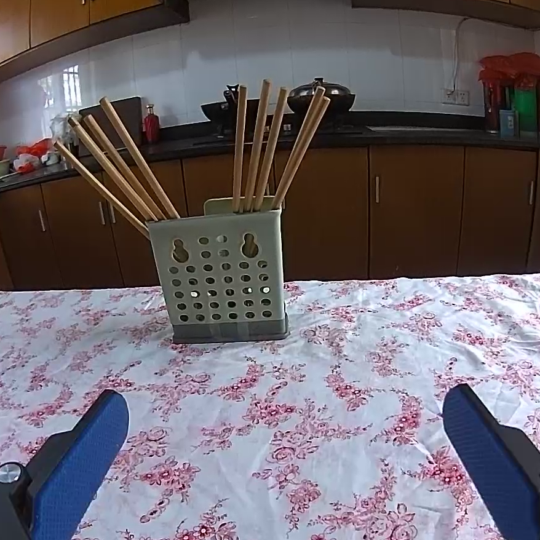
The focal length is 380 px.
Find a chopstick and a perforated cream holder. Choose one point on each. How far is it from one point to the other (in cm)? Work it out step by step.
Chopstick: pixel (258, 133), depth ≈ 27.4 cm
Perforated cream holder: pixel (220, 261), depth ≈ 35.3 cm
Gap across the image ≈ 10.2 cm
Depth gap = 35.3 - 27.4 = 7.9 cm
Total distance = √(gap across the image² + depth gap²) = √(10.2² + 7.9²) = 12.9 cm
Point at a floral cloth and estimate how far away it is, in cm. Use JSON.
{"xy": [288, 516], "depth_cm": 20.3}
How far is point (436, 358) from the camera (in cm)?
34.1
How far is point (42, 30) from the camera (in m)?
1.296
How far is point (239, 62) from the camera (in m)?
1.699
